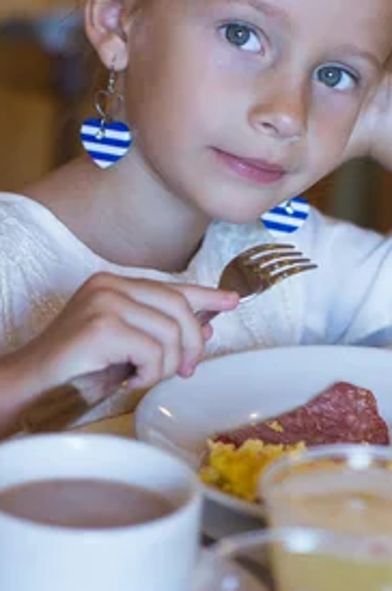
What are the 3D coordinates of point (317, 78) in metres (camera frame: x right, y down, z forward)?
(0.10, -0.18, 1.36)

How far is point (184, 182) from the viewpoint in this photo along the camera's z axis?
1380mm

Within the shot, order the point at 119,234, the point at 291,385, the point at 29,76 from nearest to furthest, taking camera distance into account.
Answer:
1. the point at 291,385
2. the point at 119,234
3. the point at 29,76

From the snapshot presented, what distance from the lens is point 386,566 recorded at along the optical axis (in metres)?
0.74

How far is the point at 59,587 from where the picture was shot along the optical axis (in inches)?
29.9

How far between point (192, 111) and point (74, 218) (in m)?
0.19

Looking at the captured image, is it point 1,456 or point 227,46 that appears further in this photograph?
point 227,46

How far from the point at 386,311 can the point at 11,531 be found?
811 mm

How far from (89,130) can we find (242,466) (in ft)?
1.69

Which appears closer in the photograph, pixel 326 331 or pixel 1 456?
pixel 1 456

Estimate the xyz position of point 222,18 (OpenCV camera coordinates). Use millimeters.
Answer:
(22, -228, 1328)

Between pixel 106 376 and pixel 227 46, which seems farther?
pixel 227 46

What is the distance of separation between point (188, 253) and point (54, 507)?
74 cm

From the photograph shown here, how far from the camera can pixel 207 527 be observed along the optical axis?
982mm

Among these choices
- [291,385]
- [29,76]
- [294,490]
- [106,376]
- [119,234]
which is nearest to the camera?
[294,490]

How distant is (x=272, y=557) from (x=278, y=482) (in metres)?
0.08

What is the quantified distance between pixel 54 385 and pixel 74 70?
2.22 m

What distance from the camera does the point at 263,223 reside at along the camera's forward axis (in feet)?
4.94

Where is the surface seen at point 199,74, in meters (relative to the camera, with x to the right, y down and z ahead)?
(0.00, -0.18, 1.33)

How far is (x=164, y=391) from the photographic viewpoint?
3.86ft

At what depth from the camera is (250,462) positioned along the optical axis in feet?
3.33

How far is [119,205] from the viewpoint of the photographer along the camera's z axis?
4.85 ft

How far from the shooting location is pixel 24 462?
846 millimetres
